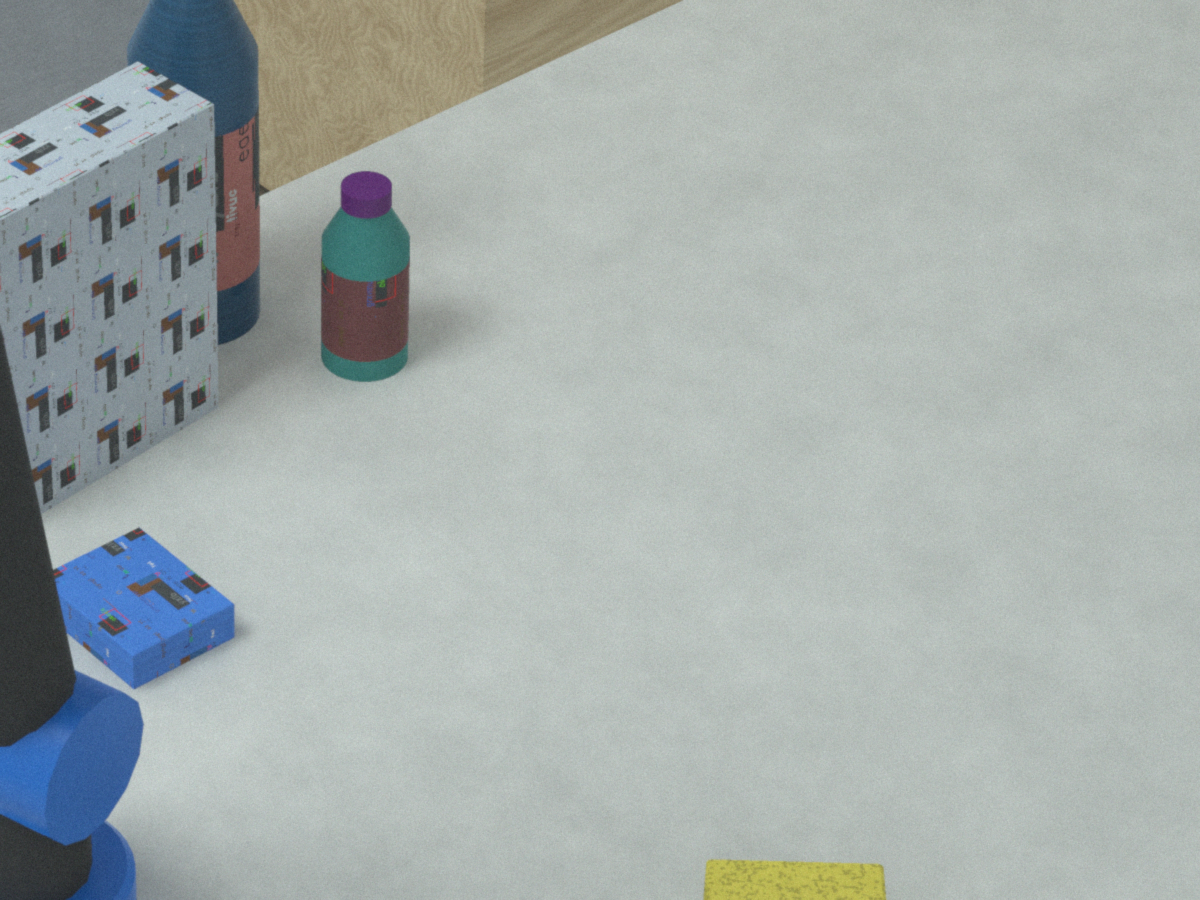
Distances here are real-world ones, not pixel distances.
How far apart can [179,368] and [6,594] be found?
501 mm

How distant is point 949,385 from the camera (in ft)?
8.497

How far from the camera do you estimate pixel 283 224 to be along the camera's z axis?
2.692 metres

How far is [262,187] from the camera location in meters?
3.855

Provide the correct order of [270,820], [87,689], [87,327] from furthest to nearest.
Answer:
[87,327], [270,820], [87,689]

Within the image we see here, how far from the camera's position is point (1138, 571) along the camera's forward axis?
245.9 centimetres

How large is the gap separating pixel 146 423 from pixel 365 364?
0.144m

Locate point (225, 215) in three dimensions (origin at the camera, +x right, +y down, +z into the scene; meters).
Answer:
(-0.220, -0.138, 2.535)

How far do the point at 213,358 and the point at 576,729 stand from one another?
34.7 cm

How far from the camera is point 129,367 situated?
2458mm

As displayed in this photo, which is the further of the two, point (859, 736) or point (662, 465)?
point (662, 465)

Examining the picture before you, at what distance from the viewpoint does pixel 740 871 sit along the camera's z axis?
2.199 m

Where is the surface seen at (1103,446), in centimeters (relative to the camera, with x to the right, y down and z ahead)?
(29.7, -0.2, 254.9)

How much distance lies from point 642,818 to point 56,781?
349 millimetres

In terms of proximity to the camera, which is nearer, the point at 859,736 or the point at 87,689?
the point at 87,689

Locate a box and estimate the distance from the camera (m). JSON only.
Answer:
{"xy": [141, 608], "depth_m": 2.356}

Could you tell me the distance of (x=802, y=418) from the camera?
255.8 centimetres

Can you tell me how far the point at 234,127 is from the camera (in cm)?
250.2
